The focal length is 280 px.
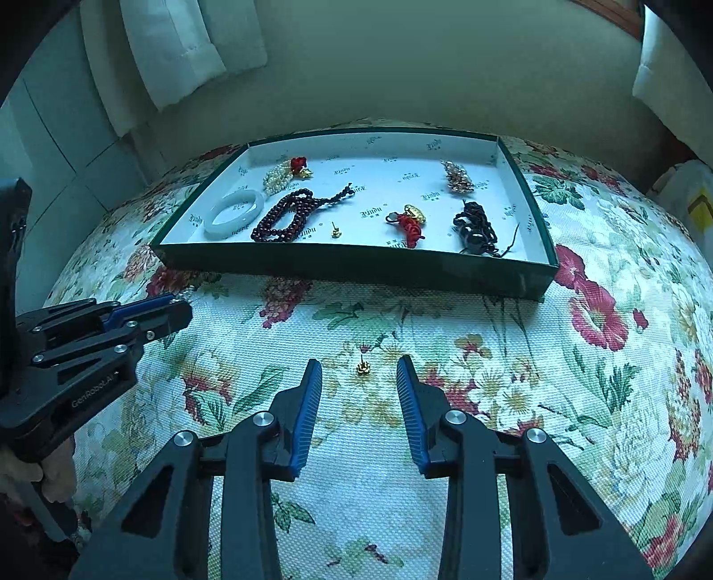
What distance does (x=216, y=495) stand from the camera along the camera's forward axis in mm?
107

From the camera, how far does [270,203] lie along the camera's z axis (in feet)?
0.861

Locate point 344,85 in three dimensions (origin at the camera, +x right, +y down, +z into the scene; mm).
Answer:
(-30, -412, 412)

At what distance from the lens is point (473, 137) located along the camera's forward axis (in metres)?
0.255

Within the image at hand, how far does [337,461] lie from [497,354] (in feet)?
0.351

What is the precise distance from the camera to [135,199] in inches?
16.46

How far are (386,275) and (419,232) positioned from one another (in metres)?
0.045

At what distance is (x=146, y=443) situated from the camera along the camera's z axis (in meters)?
0.127

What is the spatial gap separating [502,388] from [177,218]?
0.316 meters

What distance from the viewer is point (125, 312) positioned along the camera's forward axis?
12.2 centimetres

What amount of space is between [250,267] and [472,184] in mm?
222

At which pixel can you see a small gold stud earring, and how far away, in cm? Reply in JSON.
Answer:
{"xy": [363, 367], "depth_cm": 14.9}

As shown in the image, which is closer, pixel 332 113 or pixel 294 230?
pixel 294 230

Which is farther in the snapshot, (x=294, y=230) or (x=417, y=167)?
(x=417, y=167)

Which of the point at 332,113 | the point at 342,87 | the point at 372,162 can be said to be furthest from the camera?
the point at 332,113

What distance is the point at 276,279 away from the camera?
0.198 meters

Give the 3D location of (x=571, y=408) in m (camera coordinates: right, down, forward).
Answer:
(0.123, 0.064, 0.114)

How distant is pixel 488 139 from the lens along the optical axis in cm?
25.1
